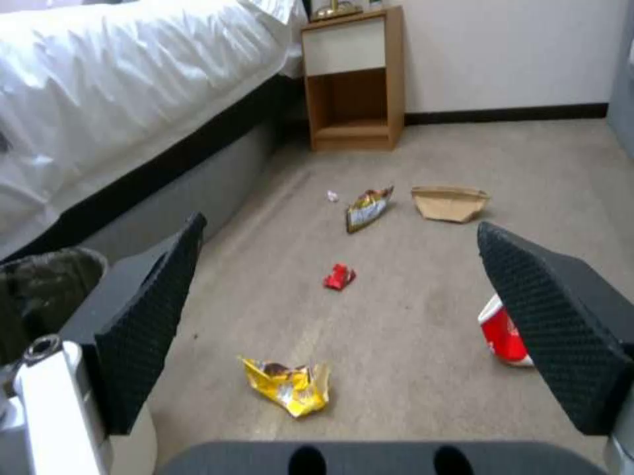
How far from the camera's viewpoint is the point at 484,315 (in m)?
0.523

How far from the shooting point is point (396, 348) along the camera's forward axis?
24.30 inches

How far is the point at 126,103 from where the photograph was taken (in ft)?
2.455

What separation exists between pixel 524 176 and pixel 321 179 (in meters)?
0.702

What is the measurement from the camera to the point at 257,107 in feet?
4.149

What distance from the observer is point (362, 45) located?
1.277m

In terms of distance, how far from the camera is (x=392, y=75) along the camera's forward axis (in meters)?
1.361

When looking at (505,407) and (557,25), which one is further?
(557,25)

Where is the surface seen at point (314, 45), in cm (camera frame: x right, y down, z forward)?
(-1.0, -60.2, 134.9)

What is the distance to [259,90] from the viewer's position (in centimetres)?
125.1

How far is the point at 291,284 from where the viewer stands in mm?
825

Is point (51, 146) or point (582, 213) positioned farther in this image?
point (582, 213)

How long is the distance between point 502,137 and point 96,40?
4.590 ft

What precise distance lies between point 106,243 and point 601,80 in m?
1.779

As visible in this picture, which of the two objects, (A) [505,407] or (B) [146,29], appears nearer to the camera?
(A) [505,407]

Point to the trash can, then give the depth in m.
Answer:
(40, 291), 0.490 m

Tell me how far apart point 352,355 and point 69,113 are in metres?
0.668

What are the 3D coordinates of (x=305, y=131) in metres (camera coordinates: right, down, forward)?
(-0.065, -0.444, 1.805)
